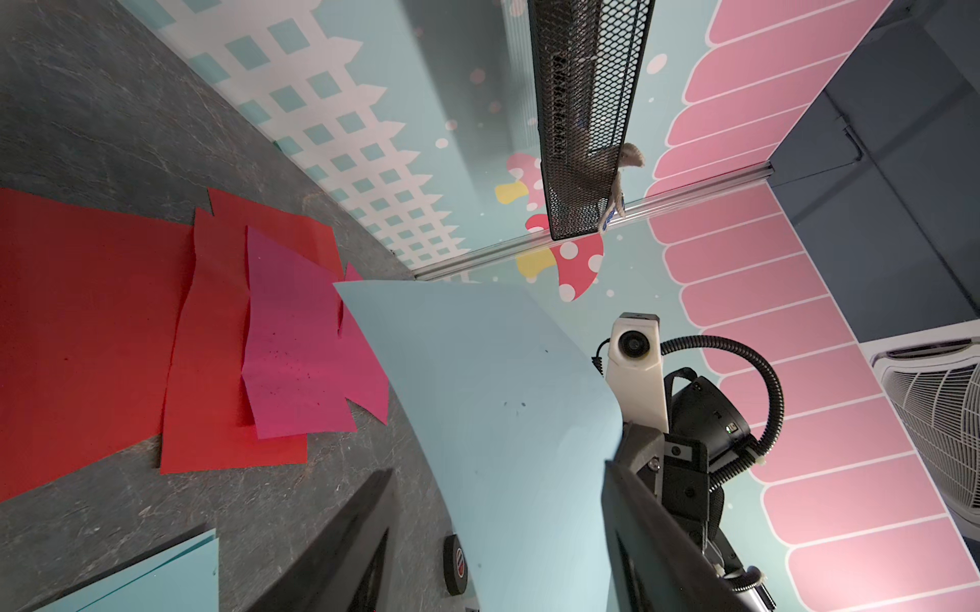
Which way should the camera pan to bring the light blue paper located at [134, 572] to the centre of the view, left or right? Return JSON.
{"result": "left"}

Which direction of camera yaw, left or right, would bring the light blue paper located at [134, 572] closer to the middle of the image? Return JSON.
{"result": "left"}

